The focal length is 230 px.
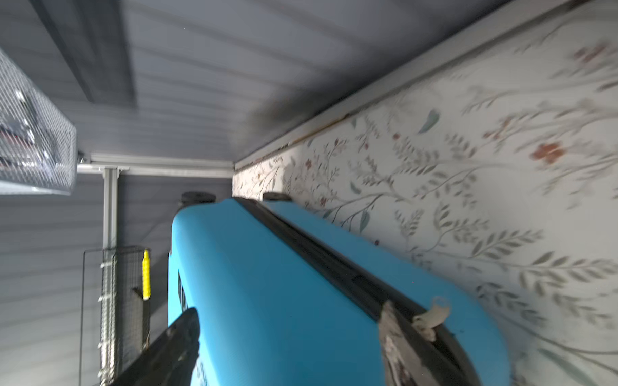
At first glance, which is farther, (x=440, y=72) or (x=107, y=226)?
(x=107, y=226)

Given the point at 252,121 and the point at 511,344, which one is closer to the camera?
the point at 511,344

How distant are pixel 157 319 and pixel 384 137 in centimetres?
85.9

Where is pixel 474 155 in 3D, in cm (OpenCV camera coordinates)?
(14.4, -3.1, 21.2)

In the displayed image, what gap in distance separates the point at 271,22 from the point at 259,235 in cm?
19.3

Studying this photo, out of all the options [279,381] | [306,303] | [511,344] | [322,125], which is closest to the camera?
[279,381]

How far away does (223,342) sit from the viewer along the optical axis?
138 mm

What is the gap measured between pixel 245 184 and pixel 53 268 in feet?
1.87

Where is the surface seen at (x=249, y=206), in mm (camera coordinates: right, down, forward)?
(-80, 17, 295)

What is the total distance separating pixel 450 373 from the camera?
0.07 meters

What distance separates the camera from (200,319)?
159 millimetres

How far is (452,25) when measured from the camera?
0.23 meters

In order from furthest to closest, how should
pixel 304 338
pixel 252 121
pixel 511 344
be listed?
pixel 252 121, pixel 511 344, pixel 304 338

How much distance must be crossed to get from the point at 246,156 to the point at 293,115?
1.235 feet

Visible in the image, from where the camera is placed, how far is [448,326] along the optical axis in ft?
0.52

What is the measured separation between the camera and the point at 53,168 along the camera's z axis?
24.5cm

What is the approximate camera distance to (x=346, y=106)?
1.181 feet

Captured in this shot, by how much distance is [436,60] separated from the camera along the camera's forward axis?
0.25m

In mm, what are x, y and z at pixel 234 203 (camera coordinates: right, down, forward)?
(-104, 13, 306)

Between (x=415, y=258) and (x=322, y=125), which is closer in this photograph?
(x=415, y=258)

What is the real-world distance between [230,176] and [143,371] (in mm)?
858

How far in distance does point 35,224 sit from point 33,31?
25.97 inches

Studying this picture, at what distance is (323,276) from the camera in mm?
187
